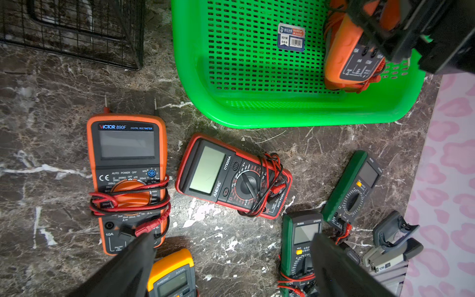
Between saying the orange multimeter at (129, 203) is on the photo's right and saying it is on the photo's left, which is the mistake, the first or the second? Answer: the first
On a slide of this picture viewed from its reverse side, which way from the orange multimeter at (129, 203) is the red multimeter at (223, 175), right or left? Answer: left
